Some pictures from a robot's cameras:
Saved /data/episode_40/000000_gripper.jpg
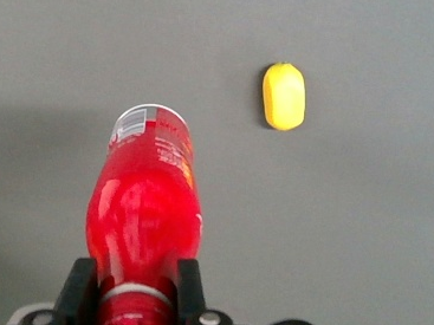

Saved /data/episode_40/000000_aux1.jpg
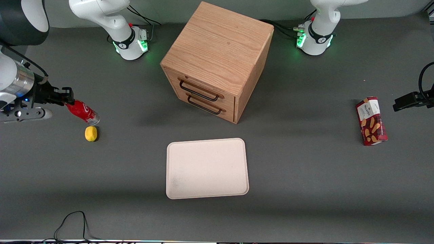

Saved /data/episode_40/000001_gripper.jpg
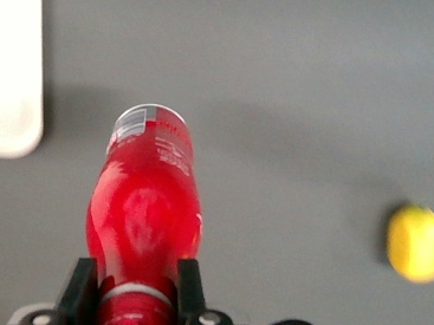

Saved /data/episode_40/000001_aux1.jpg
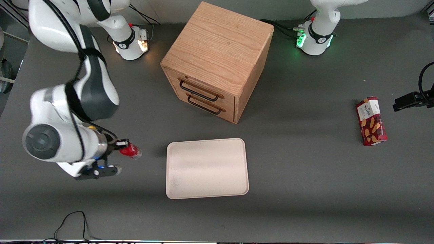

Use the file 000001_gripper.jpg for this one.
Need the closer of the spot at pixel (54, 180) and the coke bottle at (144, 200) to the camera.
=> The coke bottle at (144, 200).
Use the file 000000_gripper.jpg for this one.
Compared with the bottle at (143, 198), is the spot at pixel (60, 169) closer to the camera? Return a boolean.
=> False
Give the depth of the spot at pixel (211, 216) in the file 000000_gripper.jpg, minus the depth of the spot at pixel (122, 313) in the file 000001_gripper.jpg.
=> 19.6 inches.
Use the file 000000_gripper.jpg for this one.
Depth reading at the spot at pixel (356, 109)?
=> 24.0 inches.
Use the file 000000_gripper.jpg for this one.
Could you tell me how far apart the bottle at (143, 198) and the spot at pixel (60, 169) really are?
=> 16.9 inches.
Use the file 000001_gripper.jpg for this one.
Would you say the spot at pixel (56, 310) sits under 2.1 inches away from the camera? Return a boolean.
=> False
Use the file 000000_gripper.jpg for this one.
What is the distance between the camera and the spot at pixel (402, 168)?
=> 25.7 inches.
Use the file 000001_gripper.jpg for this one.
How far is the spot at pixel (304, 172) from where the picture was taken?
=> 19.0 inches.
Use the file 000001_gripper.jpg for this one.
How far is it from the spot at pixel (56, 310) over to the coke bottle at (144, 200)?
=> 2.7 inches.
